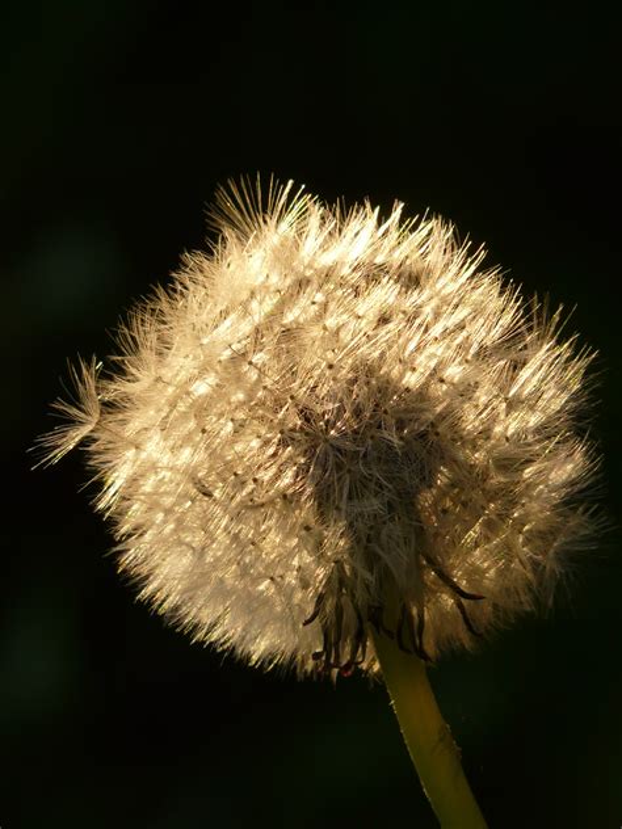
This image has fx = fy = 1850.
Q1. Can you estimate how wide the green stem at pixel <428, 737> actually is?
A1. 0.4 centimetres

